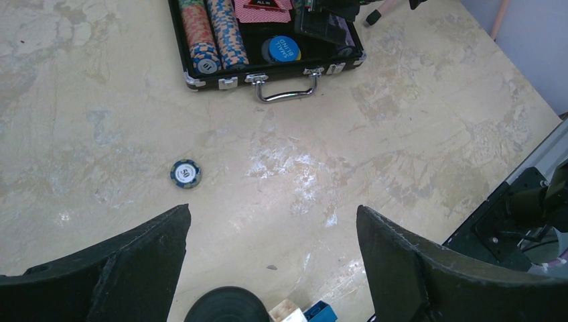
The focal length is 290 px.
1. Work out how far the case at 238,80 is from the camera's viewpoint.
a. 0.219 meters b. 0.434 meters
b
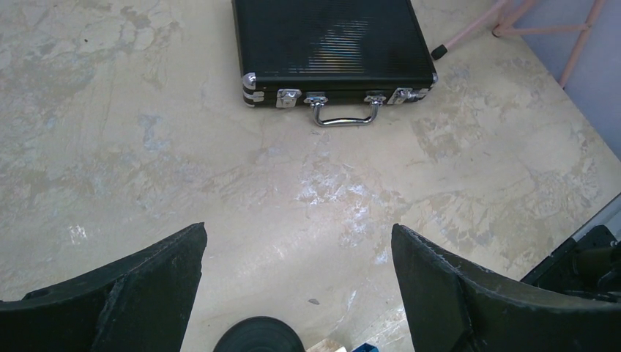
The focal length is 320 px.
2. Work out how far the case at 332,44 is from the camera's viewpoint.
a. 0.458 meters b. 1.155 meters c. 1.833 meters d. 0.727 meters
a
